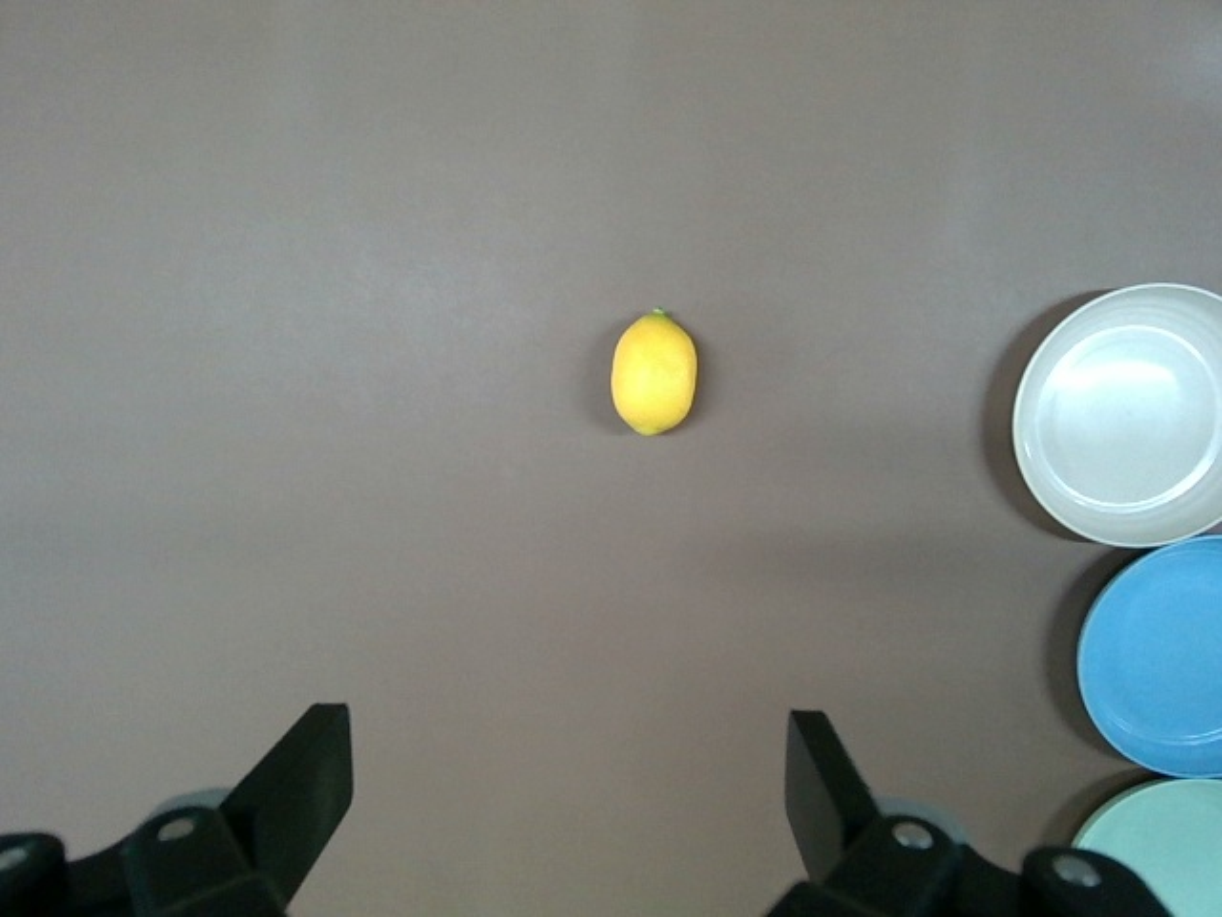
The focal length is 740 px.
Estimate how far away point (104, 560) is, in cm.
62.3
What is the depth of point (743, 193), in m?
0.57
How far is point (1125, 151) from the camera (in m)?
0.55
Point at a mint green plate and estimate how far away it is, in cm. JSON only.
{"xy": [1159, 826], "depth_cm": 60.4}
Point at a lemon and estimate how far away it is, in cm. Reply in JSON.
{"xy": [655, 352], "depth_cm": 52.9}
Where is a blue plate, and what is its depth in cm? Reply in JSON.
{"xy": [1152, 635], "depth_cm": 59.2}
